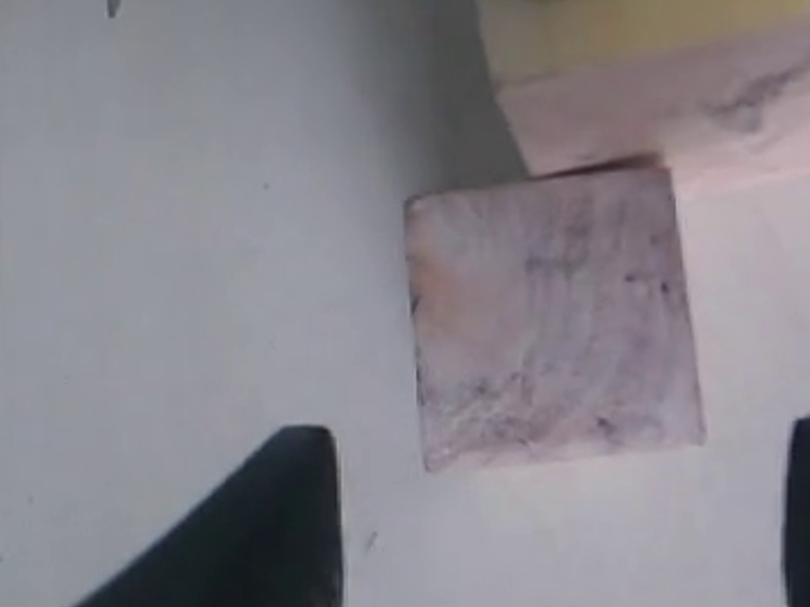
> width of the smallest cube at 549,298?
Approx. 38 mm.
> From this vantage point, how far off is the smallest cube at 549,298?
Approx. 155 mm.
